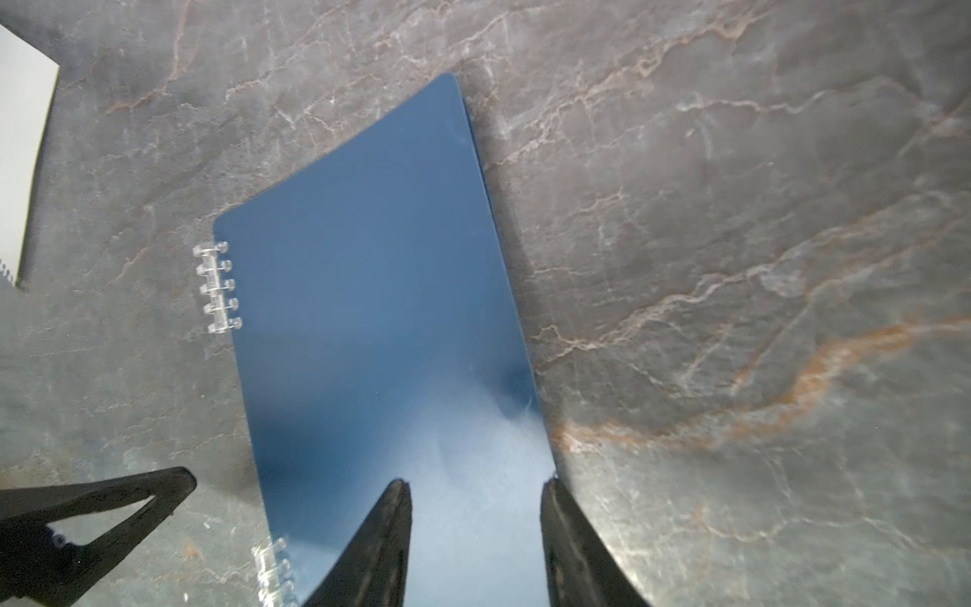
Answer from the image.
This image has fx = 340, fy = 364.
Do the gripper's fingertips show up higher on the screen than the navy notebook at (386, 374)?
no
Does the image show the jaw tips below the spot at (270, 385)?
yes
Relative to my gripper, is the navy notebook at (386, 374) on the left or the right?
left
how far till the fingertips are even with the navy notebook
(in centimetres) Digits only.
5.4
